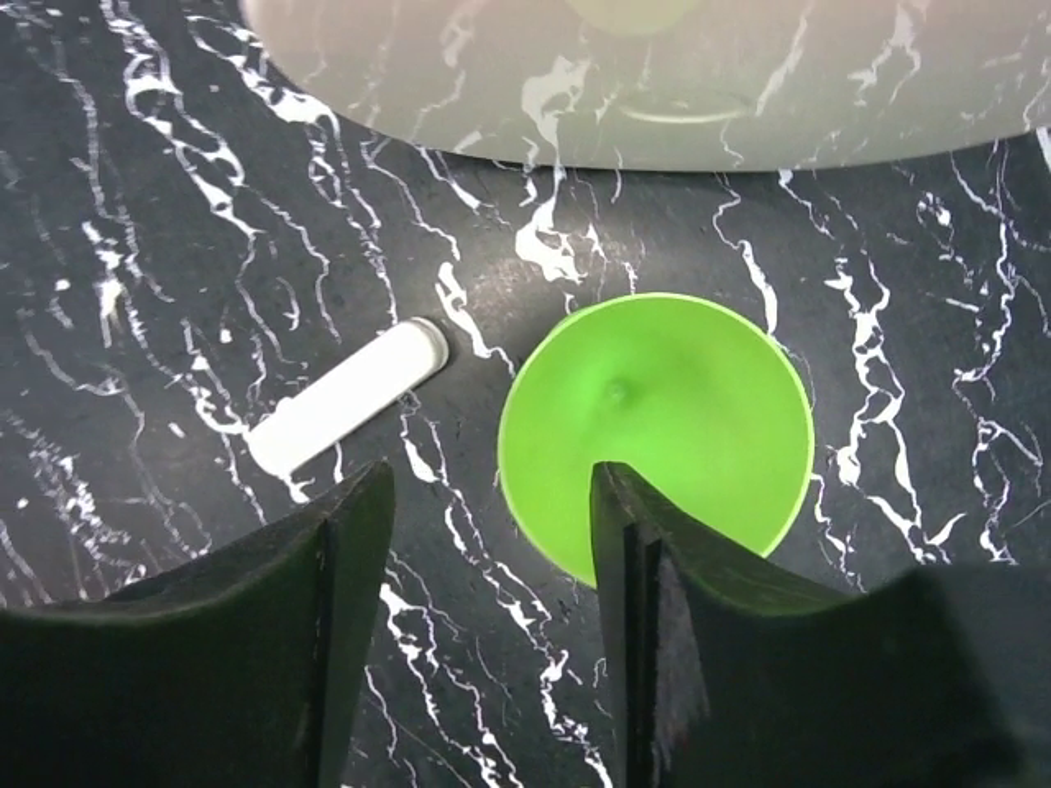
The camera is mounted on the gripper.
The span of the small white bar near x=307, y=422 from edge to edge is 2.8 centimeters.
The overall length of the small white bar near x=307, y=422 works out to 10.8 centimeters.
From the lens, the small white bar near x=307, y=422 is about 30.3 centimeters away.
